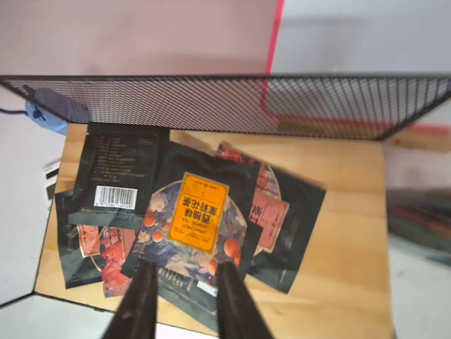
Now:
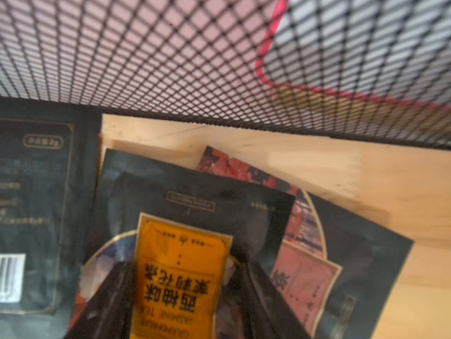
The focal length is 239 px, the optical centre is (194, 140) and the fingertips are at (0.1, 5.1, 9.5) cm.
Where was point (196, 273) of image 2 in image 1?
[211, 203]
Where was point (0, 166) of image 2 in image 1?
[127, 152]
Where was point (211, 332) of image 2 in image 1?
[216, 233]
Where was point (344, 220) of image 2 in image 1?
[290, 180]
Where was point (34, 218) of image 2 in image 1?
[140, 174]
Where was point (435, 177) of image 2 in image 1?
[343, 155]
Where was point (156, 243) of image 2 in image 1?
[192, 186]
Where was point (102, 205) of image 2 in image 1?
[166, 168]
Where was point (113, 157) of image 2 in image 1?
[175, 148]
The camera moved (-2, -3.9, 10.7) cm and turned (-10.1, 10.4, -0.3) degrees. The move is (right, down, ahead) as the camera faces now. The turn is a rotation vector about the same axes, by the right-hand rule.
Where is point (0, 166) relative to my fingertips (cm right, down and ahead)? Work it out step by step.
Match in image 1: (127, 152)
Lens distortion: small
Corrected for the turn = (127, 152) rotated by (10.1, -10.4, 0.3) degrees = (76, 108)
Disparity in x = 76 - 0 = 76 px
Pixels from centre = 76 - 194 = -118 px
Depth = (focal length * move right - pixels from centre * move ahead) / disparity = (239 * (-2) - (-118) * 10.7) / 76 = (-478 - (-1262.6)) / 76 = 784.6 / 76 = 10.3 cm
Right of the camera = (x - centre x) * depth / focal length = (0 - 194) * 10.3 / 239 = -8.4 cm
Down from the camera = (y - centre y) * depth / focal length = (166 - 140) * 10.3 / 239 = 1.1 cm
Offset = (right, down, depth) - fingertips = (-8.4, 1.1, 10.3) - (0.1, 5.1, 9.5) = (-8.5, -4.0, 0.8) cm
Would the fingertips close on that exact spot? no
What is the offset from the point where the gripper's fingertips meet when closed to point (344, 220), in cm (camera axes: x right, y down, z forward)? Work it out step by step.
Match in image 1: (290, 180)
Lens distortion: small
Corrected for the turn = (290, 180) rotated by (10.1, -10.4, 0.3) degrees = (241, 137)
Disparity in x = 241 - 344 = -103 px
Pixels from centre = 241 - 194 = 47 px
Depth = (focal length * move right - pixels from centre * move ahead) / disparity = (239 * (-2) - 47 * 10.7) / (-103) = (-478 - 502.9) / (-103) = -980.9 / (-103) = 9.5 cm
Right of the camera ~ 6.0 cm
Down from the camera ~ 3.0 cm
Offset = (right, down, depth) - fingertips = (6.0, 3.0, 9.5) - (0.1, 5.1, 9.5) = (5.9, -2.1, 0.0) cm
Would the fingertips close on that exact spot? no
